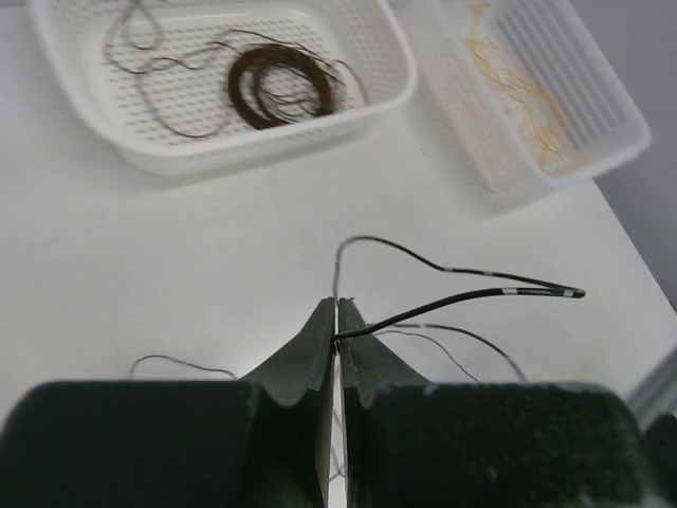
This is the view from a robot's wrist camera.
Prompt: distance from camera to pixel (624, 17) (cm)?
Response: roughly 62.1 centimeters

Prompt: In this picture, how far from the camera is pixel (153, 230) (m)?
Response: roughly 0.399 meters

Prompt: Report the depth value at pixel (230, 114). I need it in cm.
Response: roughly 46.3 centimeters

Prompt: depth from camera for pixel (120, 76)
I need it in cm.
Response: roughly 43.0 centimeters

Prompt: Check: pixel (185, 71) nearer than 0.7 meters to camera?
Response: yep

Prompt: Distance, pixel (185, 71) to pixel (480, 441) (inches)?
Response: roughly 20.5 inches

